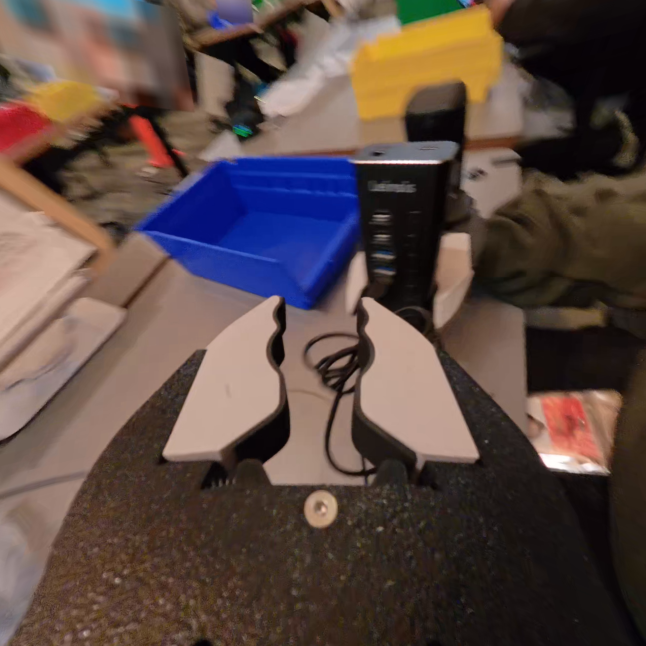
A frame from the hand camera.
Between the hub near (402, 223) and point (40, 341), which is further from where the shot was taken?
point (40, 341)

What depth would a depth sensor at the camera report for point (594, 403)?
~26.7 cm

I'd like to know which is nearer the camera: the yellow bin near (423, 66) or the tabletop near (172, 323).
the tabletop

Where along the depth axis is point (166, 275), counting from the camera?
~50.5 cm

